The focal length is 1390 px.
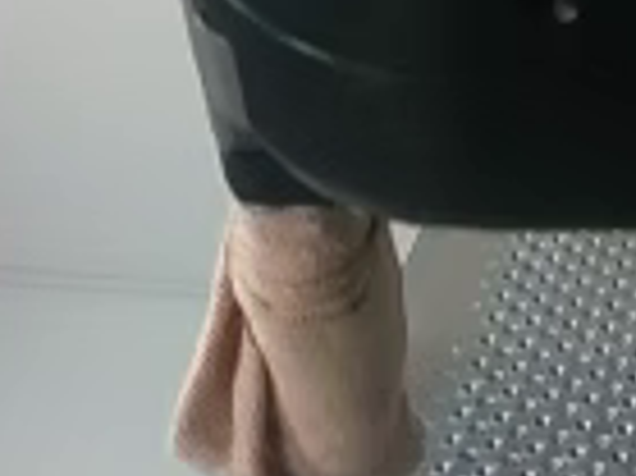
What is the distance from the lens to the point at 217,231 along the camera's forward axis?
75.46 inches

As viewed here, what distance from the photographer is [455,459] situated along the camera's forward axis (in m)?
0.645

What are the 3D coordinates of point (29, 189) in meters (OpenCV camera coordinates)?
(-0.386, -0.062, 1.976)

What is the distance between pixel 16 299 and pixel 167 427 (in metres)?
0.393

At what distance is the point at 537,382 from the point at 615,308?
75 millimetres

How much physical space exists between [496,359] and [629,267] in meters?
0.110

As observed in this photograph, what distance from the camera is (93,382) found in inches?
73.94

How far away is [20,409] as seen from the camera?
1849 millimetres

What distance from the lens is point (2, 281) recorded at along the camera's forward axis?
6.905ft

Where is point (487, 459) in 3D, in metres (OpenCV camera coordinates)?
(0.078, 0.104, 0.642)

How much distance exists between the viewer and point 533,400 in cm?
67.4

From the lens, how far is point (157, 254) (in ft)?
6.484

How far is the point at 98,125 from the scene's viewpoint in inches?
73.79

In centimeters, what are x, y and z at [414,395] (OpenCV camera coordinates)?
(4.7, 7.8, 68.8)

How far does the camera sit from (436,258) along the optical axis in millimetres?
789
